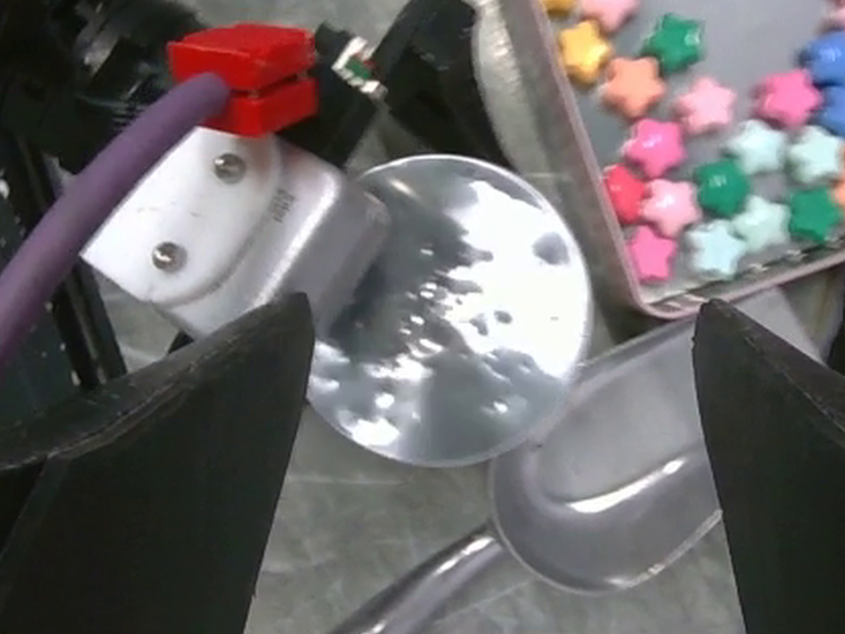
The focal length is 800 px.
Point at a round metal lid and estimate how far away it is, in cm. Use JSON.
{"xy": [458, 346], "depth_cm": 22.1}
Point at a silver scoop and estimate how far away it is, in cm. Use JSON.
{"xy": [602, 498], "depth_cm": 32.8}
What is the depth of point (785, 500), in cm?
9.5
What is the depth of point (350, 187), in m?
0.15
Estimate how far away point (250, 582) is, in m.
0.12
